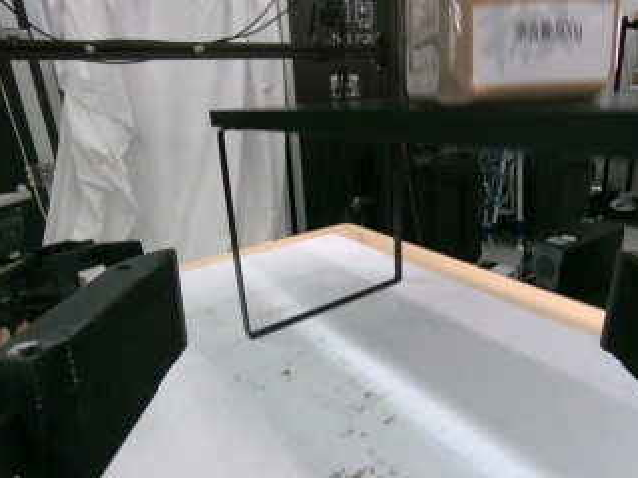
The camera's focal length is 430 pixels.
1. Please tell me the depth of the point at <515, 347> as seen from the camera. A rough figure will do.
About 37 cm
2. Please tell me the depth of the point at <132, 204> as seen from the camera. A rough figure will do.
About 168 cm
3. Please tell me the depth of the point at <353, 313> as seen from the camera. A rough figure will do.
About 47 cm
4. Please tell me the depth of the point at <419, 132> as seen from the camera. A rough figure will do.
About 18 cm
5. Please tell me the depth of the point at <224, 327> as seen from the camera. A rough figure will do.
About 46 cm
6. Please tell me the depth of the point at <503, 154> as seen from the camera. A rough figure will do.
About 223 cm
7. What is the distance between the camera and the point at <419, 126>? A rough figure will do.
About 18 cm
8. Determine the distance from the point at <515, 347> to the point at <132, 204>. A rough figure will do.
About 159 cm
